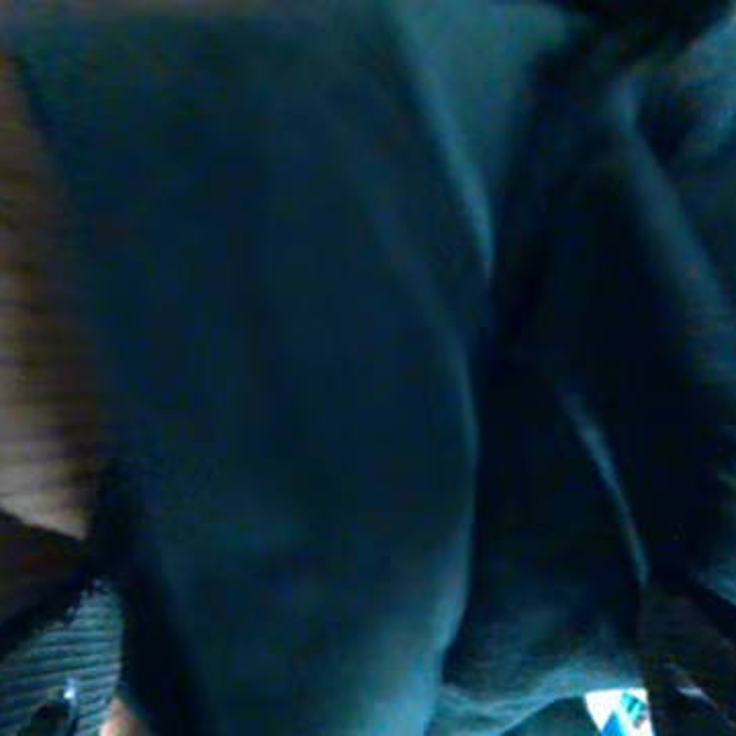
Operator: How far is the cloth @ (532,358) from the end effector fingertips?
Robot: roughly 5.1 centimeters
